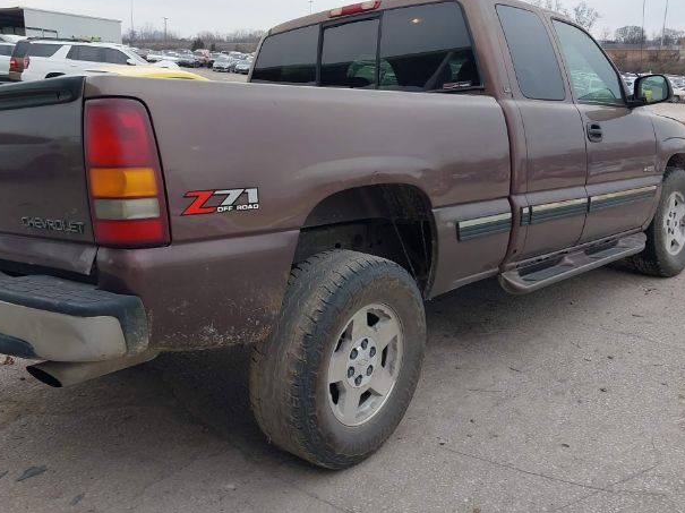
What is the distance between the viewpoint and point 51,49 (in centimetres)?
1682

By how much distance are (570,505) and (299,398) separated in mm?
1109

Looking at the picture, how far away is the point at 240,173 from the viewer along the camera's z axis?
2.22m

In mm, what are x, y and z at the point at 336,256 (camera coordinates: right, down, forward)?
(-24, -1, 2667)

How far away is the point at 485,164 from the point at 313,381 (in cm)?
148

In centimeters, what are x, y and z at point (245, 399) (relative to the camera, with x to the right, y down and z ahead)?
(-49, 72, 333)

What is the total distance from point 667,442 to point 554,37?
8.08 feet

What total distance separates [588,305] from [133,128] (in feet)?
12.7

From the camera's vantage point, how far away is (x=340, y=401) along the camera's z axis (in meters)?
2.72

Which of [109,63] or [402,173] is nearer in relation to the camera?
[402,173]

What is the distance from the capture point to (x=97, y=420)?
10.1ft

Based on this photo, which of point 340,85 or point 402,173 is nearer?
point 402,173

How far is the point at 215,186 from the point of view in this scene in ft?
7.08

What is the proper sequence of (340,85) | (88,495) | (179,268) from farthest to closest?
(340,85)
(88,495)
(179,268)

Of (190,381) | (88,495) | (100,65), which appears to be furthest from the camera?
(100,65)

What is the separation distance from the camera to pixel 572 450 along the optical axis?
297 cm

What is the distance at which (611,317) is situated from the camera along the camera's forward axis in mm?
4660

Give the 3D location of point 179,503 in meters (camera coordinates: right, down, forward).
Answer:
(-0.62, 0.94, 2.50)

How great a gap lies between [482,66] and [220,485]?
8.05 ft

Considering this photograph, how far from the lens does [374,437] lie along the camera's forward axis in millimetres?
2801

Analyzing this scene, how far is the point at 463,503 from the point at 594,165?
2500 millimetres

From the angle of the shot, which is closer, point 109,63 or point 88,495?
point 88,495

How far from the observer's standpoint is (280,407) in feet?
8.09
